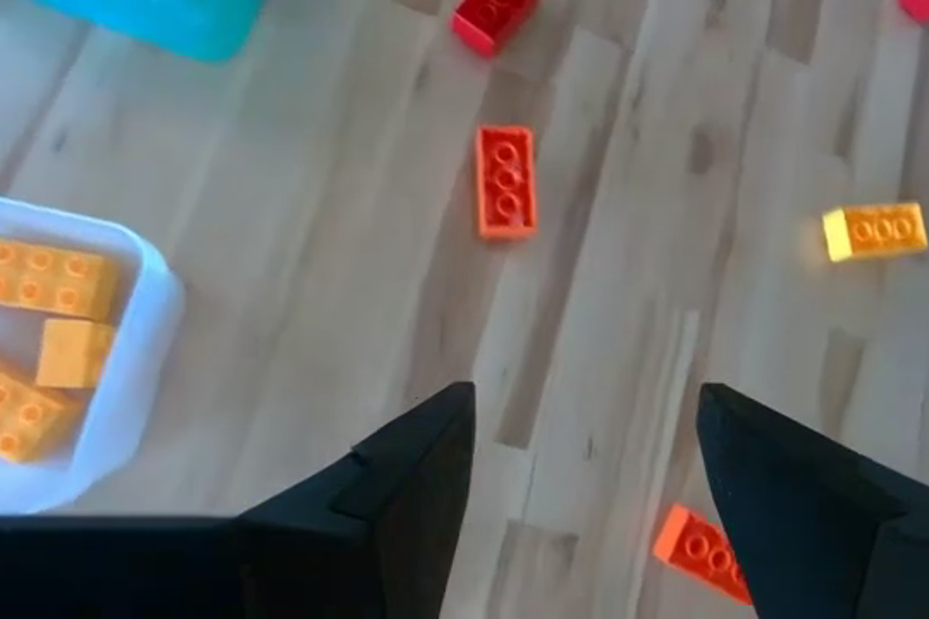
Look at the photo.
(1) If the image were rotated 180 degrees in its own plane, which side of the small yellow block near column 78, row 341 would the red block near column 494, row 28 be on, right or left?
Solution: left
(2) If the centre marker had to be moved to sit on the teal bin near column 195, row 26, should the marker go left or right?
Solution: left
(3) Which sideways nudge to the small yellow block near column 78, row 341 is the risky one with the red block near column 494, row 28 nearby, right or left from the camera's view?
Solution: right
